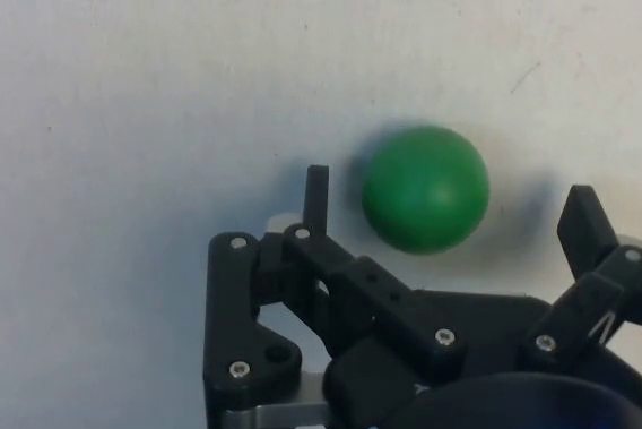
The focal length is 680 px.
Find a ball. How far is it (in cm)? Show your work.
Location: (426, 188)
Edge pixels: (361, 189), (489, 189)
Apparent size = 489 - 361 = 128 px
True size ≈ 4.2 cm
Depth = focal length × true size / apparent size = 680 × 4.2 / 128 = 22.3 cm
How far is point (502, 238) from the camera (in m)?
0.27
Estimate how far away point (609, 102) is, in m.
0.24
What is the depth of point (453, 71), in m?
0.23
